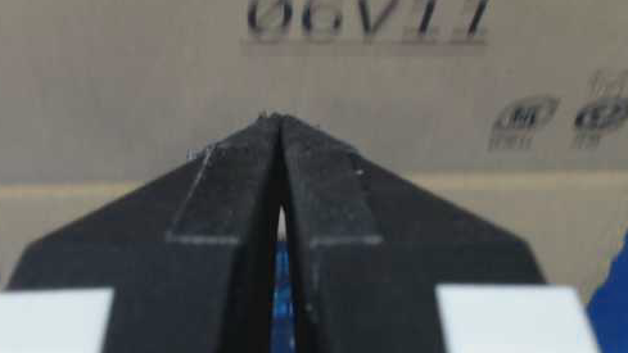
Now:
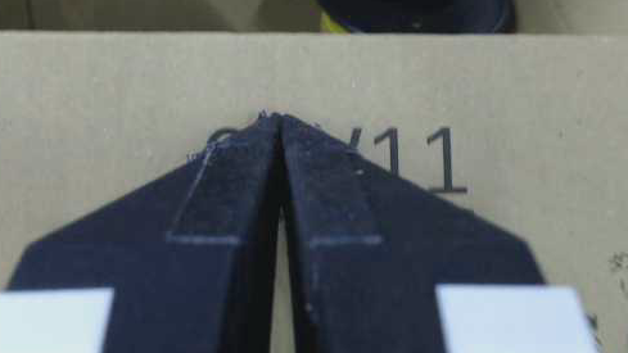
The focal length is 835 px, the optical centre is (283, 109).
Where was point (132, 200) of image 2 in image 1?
on the gripper
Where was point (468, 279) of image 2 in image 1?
on the gripper
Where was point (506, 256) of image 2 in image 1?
on the gripper
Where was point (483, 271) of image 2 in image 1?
on the gripper
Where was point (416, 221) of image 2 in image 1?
on the gripper
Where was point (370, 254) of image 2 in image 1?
on the gripper
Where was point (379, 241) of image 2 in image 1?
on the gripper
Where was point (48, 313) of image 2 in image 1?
on the gripper
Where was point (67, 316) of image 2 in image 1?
on the gripper
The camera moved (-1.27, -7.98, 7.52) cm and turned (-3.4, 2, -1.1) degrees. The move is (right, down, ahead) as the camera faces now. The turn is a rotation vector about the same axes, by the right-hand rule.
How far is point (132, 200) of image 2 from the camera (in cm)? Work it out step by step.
Match in image 1: it moves with the camera, so can't triangulate
Depth by eye ≈ 10.9 cm
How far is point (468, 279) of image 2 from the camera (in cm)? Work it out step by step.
Match in image 1: it moves with the camera, so can't triangulate
Depth by eye ≈ 8.6 cm
